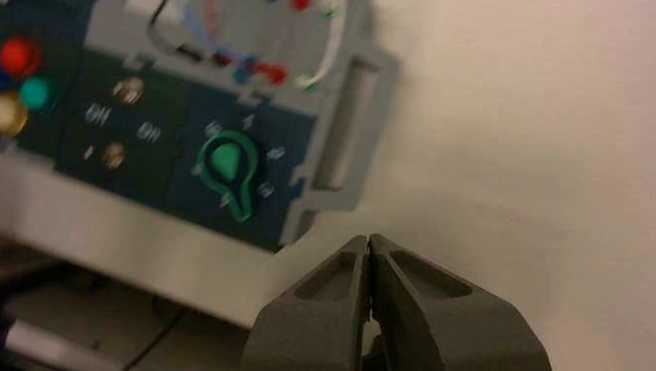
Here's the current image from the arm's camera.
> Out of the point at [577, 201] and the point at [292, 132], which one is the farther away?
The point at [577, 201] is deeper.
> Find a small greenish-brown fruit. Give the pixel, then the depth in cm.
I don't see any small greenish-brown fruit in this image.
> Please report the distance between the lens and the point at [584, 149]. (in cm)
Depth: 36.0 cm.
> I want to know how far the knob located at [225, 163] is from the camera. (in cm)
I'd estimate 30.3 cm.
